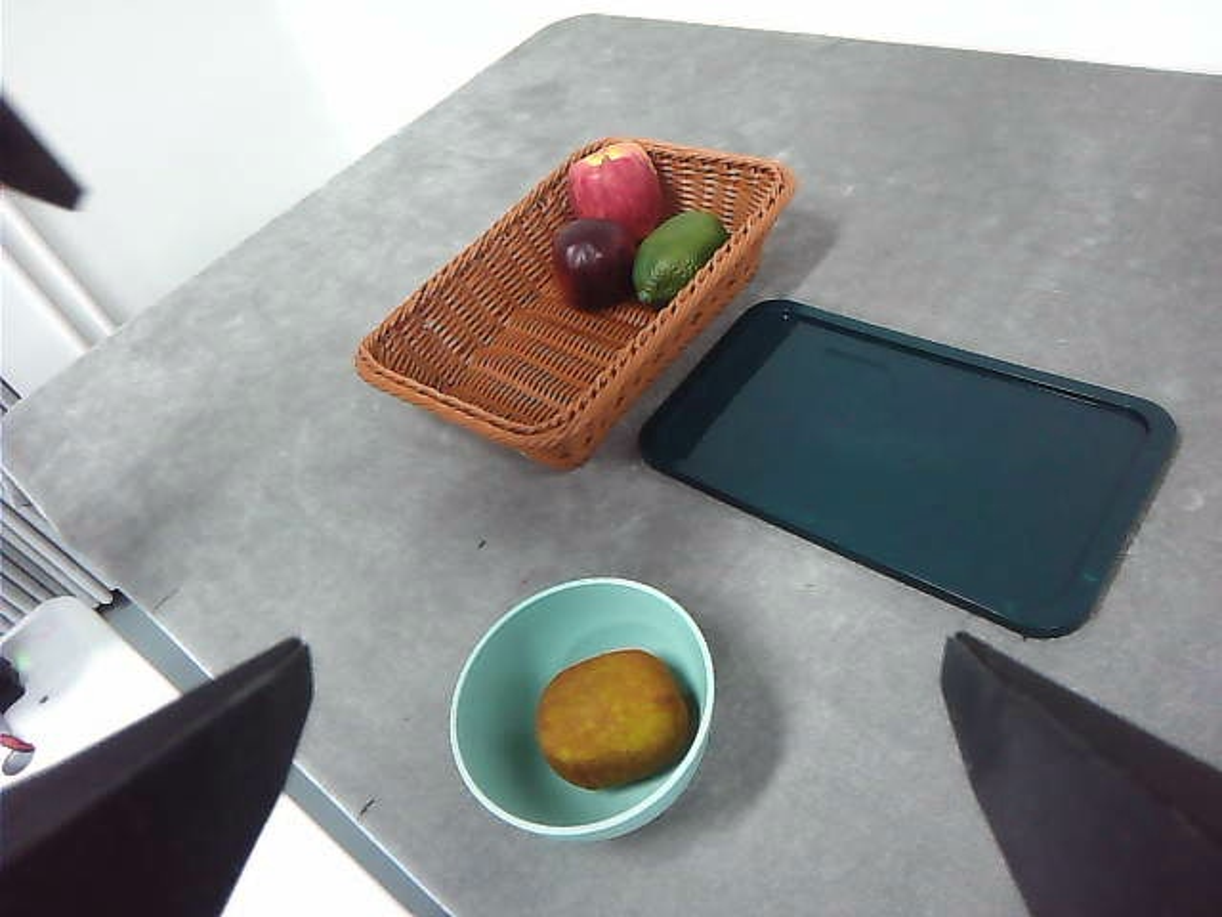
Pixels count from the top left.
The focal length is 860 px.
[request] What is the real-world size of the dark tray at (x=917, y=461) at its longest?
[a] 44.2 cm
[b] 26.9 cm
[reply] b
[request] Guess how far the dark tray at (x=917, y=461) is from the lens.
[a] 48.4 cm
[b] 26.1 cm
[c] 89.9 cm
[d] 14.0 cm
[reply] a
